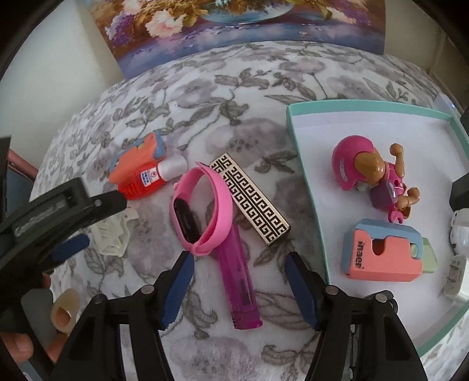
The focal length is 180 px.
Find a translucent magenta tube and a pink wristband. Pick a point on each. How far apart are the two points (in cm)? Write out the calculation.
Translucent magenta tube: at (232, 259), depth: about 12.0 cm
Pink wristband: at (217, 230), depth: about 11.3 cm
Offset across the image: about 2.3 cm
Depth offset = 12.0 - 11.3 = 0.7 cm
Straight-line distance = sqrt(offset across the image^2 + depth offset^2) = sqrt(2.3^2 + 0.7^2) = 2.4 cm
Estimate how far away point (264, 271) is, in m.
0.12
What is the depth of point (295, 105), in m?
0.12
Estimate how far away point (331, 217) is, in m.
0.12
